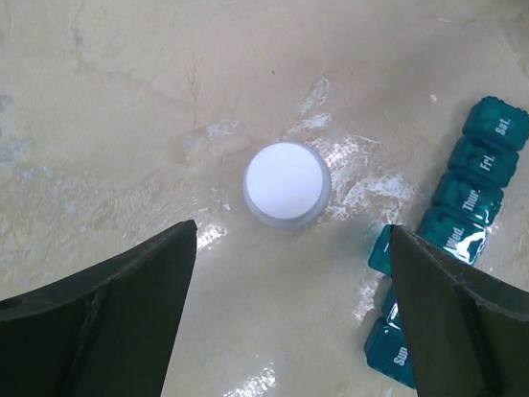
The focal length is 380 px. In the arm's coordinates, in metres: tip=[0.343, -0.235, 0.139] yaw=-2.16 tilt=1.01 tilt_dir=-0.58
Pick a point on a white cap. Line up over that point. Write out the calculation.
White cap: pixel (287, 178)
Where the gripper would land: (300, 232)
Gap right in the picture ≈ -0.004 m
Gap up in the picture ≈ 0.026 m
Picture right, in the arm's axes = (cos(yaw), sin(yaw)) = (cos(-2.16), sin(-2.16)) = (-0.556, -0.831)
Picture up, in the arm's axes = (-sin(yaw), cos(yaw)) = (0.831, -0.556)
Move = gap right * picture right + gap up * picture up = -0.004 * (-0.556, -0.831) + 0.026 * (0.831, -0.556) = (0.024, -0.011) m
Goal = tip + move = (0.343, -0.235) + (0.024, -0.011) = (0.367, -0.246) m
Length of the move = sqrt(0.024^2 + (-0.011)^2) = 0.026 m
Lined up already (within 0.02 m)? 0.026 >= 0.02, so no
